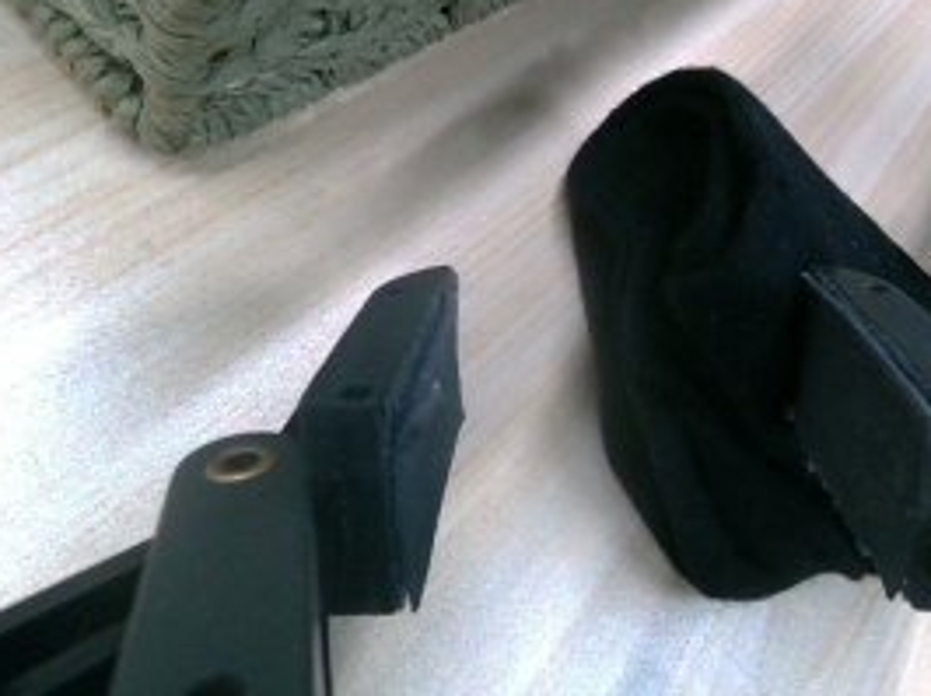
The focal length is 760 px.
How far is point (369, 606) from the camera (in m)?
0.07
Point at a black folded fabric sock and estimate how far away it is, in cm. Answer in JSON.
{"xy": [708, 330], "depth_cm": 10.0}
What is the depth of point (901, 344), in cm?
7.9
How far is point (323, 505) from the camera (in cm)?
6.7
